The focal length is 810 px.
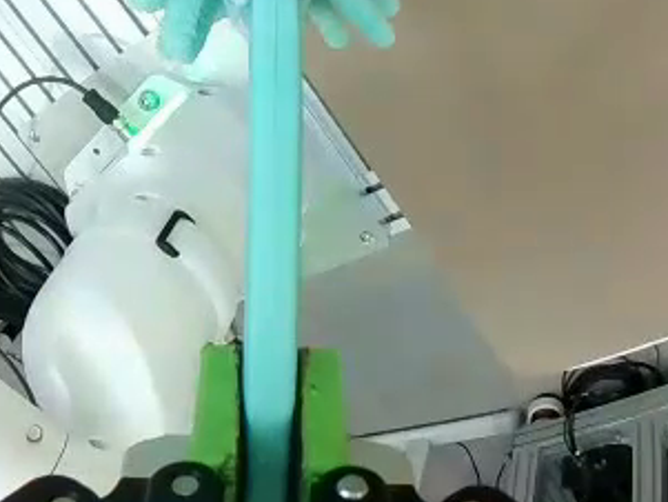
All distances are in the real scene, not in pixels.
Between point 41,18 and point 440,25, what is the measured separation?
0.338m

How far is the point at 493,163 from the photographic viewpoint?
1.384 feet

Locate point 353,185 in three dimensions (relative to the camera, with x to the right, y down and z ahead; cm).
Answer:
(1.4, -4.3, 53.8)

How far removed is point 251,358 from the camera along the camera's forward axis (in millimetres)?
127

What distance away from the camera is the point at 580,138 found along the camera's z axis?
1.311ft

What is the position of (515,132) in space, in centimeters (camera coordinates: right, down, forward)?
(9.4, -5.9, 40.7)

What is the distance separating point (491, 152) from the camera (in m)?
0.418

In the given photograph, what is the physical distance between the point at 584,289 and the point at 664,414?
0.872m

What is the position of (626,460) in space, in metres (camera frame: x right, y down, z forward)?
(0.483, 0.345, 1.247)

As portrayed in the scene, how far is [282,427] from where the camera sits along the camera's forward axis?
0.414 feet

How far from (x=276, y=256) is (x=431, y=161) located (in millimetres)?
313

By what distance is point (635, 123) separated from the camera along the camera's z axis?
0.385 meters

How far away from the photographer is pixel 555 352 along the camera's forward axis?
0.494m

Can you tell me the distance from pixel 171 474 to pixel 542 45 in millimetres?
321

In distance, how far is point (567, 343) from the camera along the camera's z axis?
1.599 feet

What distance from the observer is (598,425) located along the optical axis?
1279 mm
